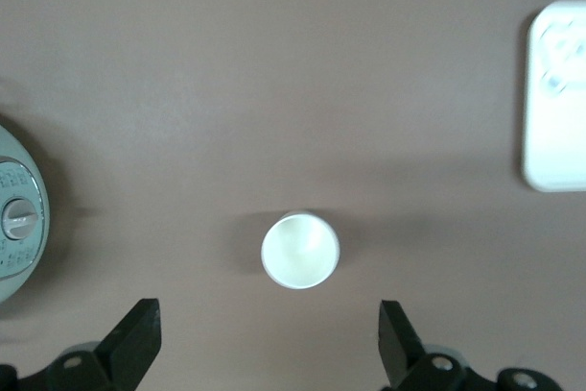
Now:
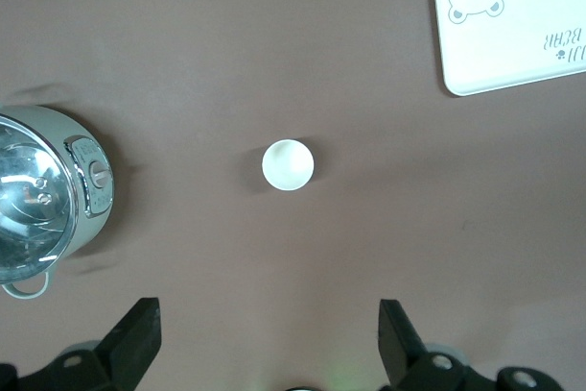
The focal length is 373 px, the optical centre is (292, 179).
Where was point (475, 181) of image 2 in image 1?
[544, 303]
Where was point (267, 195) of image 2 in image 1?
[260, 278]
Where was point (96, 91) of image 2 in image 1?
[52, 98]
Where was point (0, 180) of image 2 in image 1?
out of view
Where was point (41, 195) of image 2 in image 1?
out of view
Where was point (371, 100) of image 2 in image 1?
[424, 174]
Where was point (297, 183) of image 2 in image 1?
[309, 281]
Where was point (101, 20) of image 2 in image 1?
[78, 6]
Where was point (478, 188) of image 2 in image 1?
[546, 314]
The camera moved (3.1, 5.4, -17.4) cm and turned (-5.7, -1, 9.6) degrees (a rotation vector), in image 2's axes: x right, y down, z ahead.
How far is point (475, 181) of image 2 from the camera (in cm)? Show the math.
In image 1: (544, 303)
Lens distortion: small
Without the rotation = (544, 303) rotated by (5.7, 1, -9.6) degrees = (562, 221)
Disparity in x = 562 - 475 = 87 px
Pixels from centre = 562 - 292 = 270 px
Depth = (focal length * move right - pixels from centre * move ahead) / disparity = (373 * 3.1 - 270 * (-17.4)) / 87 = (1156.3 - (-4698)) / 87 = 5854.3 / 87 = 67.3 cm
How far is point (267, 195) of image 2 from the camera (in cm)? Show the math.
In image 1: (260, 278)
Lens distortion: small
Without the rotation = (260, 278) rotated by (5.7, 1, -9.6) degrees = (281, 243)
Disparity in y = 243 - 195 = 48 px
Pixels from centre = 243 - 179 = 64 px
Depth = (focal length * move down - pixels from centre * move ahead) / disparity = (373 * 5.4 - 64 * (-17.4)) / 48 = (2014.2 - (-1113.6)) / 48 = 3127.8 / 48 = 65.2 cm
